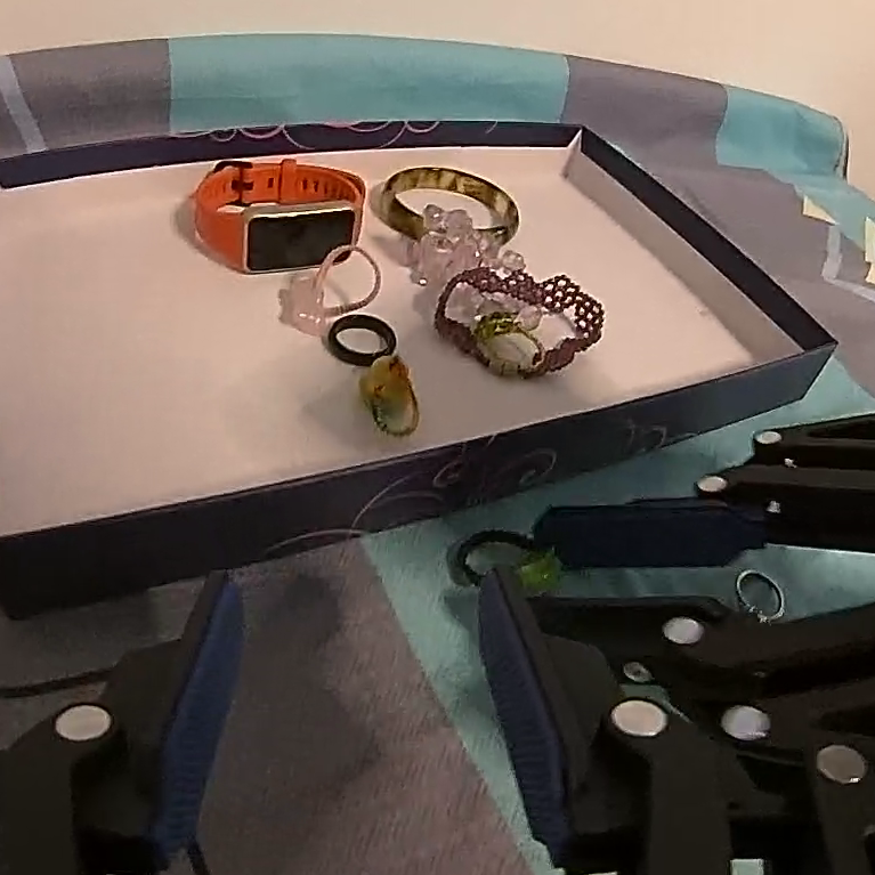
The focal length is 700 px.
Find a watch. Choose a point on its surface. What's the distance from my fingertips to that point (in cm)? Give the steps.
Where the fingertips would meet: at (356, 592), depth ≈ 13.1 cm
Watch: at (259, 217), depth ≈ 23.5 cm
Ahead = object depth − fingertip depth = 23.5 − 13.1 = 10.4 cm
Right of the fingertips ≈ -3.4 cm
Down from the fingertips ≈ -10.1 cm
Straight-line distance = √(ahead² + right² + down²) = √(10.4² + (-3.4)² + (-10.1)²) = 14.9 cm
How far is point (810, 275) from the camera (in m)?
0.331
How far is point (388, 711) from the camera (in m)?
0.148
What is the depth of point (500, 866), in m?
0.123
